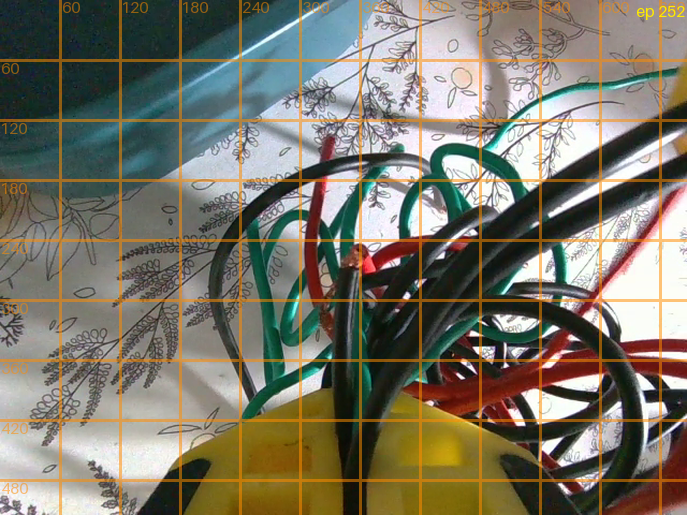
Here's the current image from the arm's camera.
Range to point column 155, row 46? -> 134 millimetres.
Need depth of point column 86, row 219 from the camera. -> Estimated at 125 millimetres.
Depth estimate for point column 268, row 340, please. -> Maybe 125 millimetres.
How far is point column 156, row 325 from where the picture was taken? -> I'd estimate 126 millimetres.
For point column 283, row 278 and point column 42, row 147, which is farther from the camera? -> Point column 283, row 278 is farther.
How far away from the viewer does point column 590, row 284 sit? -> The depth is 165 millimetres.
